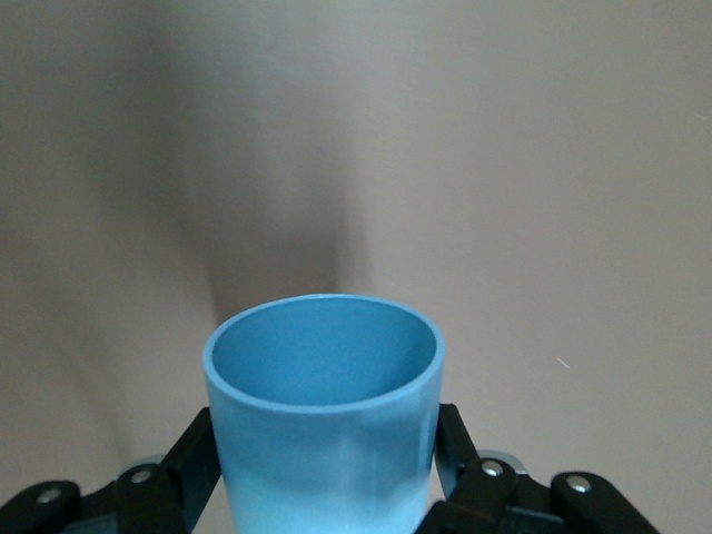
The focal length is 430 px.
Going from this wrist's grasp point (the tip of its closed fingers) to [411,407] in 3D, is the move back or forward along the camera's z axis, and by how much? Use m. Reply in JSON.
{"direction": "back", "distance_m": 0.042}

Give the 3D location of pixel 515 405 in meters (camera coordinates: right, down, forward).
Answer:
(0.097, 0.085, 0.266)

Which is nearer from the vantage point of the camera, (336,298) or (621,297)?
(336,298)

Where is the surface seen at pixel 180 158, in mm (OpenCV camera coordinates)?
(-96, -59, 231)

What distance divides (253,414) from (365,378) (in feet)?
0.227

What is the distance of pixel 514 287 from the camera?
0.260 meters

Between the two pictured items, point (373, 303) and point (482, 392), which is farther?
point (482, 392)

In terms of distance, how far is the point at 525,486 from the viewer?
0.107 metres

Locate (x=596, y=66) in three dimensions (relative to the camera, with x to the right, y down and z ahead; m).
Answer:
(0.145, -0.124, 0.260)

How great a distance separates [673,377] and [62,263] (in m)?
0.376

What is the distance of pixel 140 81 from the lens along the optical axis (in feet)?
0.744

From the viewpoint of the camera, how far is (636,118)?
0.266 metres

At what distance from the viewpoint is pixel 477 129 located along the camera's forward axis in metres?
0.253

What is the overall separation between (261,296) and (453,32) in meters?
0.187

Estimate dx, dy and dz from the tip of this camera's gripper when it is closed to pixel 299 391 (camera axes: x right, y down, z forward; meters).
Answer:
(-0.013, -0.010, 0.013)

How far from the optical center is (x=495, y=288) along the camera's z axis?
0.847ft

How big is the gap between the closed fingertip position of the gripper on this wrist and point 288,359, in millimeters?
30

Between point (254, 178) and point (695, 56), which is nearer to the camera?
point (254, 178)

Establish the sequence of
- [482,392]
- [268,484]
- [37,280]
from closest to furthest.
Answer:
[268,484]
[37,280]
[482,392]

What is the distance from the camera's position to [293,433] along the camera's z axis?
0.113 metres

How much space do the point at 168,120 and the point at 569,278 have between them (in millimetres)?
250

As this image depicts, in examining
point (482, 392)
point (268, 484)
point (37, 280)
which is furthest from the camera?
point (482, 392)

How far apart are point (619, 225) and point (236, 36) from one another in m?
0.253

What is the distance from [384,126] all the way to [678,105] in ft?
0.627

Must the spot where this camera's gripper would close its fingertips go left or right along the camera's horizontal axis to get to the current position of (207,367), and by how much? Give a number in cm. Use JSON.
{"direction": "left", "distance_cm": 3.3}

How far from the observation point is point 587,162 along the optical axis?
263 millimetres

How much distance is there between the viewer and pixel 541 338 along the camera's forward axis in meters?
0.265
